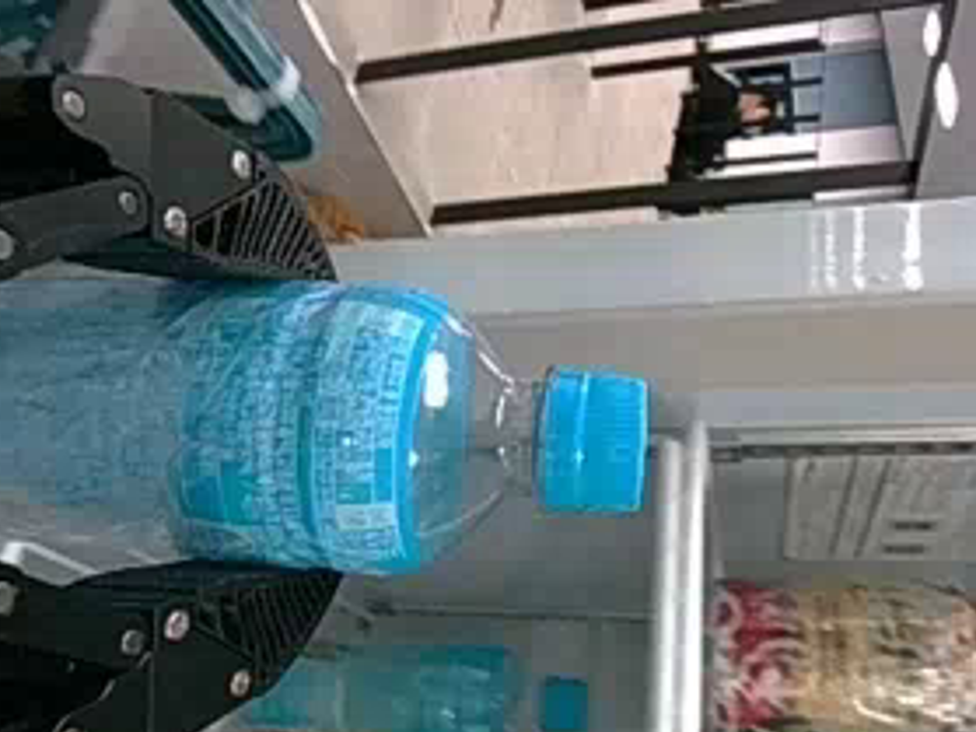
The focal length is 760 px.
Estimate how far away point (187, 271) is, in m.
0.15
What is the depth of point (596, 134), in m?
2.62
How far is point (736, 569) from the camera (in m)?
0.45
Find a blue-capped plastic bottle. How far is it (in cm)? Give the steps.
Pixel: (292, 425)
Edge pixels: (289, 560), (307, 284)
Size in the image = √((307 − 289)² + (560 − 284)²) = 277 px
Physical size ≈ 5.7 cm
Depth = focal length × physical size ÷ size in the image = 760 × 5.7 ÷ 277 = 15.6 cm
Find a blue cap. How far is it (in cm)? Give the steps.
Pixel: (592, 446)
Edge pixels: (592, 373), (592, 513)
Size in the image = 513 − 373 = 140 px
Physical size ≈ 3.1 cm
Depth = focal length × physical size ÷ size in the image = 760 × 3.1 ÷ 140 = 16.8 cm
